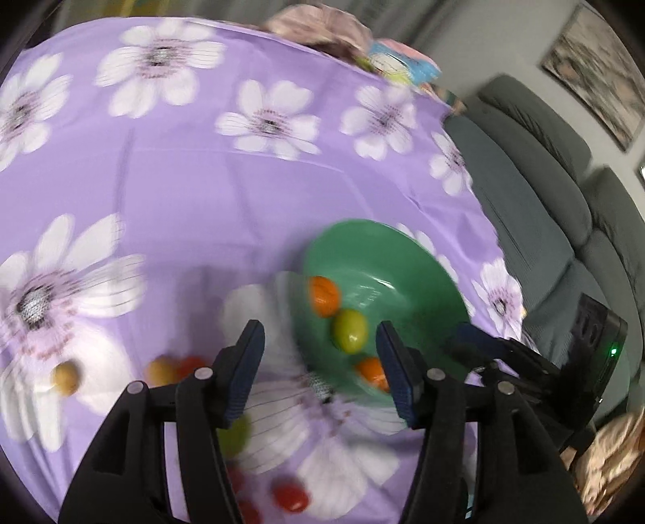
Distance of pixel (120, 354) relative to pixel (220, 226)?
A: 0.173 metres B: 0.341 metres
A
Give me the depth of pixel (260, 353).
A: 0.060 metres B: 0.034 metres C: 0.108 metres D: 0.019 metres
C
How much distance lies between pixel (279, 425) and pixel (299, 91), point to point?
A: 0.600 metres B: 0.308 metres
A
Camera distance of pixel (176, 332)?
A: 0.058 metres B: 0.306 metres C: 0.175 metres D: 0.100 metres
C
Estimate the distance that separates pixel (176, 332) and pixel (235, 119).
A: 0.275 metres B: 0.435 metres
B
Camera distance of pixel (120, 354)?
A: 0.275 metres B: 0.141 metres C: 1.045 metres D: 0.536 metres
B
